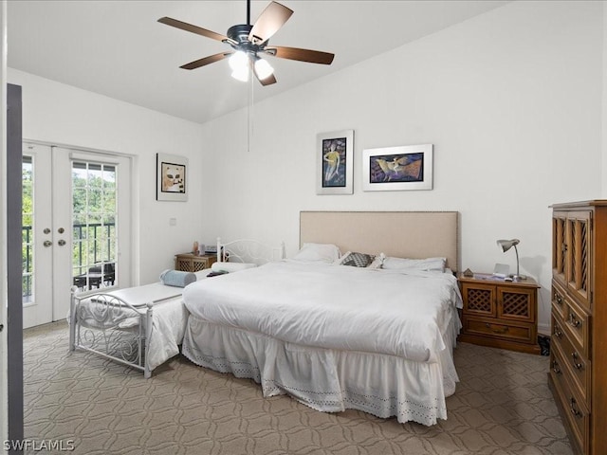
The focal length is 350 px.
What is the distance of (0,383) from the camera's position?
3.20ft

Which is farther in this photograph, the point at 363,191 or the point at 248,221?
the point at 248,221

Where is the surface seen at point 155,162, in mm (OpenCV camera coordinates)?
(-2210, -967, 5285)

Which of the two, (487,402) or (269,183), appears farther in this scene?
(269,183)

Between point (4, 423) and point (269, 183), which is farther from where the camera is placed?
point (269, 183)

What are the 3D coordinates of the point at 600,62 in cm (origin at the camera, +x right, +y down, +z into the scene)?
(293, -163, 350)

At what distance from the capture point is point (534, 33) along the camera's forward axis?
3766mm

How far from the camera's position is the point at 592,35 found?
11.6 feet

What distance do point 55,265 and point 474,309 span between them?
189 inches

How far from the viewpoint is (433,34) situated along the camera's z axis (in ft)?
14.0

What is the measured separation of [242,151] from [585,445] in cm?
512

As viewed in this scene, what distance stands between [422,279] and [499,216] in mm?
1365

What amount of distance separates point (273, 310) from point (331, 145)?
9.79 ft

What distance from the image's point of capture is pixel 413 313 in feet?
7.34

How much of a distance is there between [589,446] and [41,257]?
5.10m

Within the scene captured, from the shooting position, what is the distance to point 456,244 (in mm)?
4145

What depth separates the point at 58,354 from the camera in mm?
3314

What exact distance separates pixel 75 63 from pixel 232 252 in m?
3.19

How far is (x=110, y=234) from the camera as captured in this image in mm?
4891

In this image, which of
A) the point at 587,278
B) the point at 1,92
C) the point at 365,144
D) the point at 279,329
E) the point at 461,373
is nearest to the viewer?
the point at 1,92

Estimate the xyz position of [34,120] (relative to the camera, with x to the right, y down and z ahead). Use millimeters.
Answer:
(-2917, -1158, 3852)

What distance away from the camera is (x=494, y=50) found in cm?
396

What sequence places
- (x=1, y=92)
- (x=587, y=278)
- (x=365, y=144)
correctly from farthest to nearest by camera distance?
(x=365, y=144) → (x=587, y=278) → (x=1, y=92)
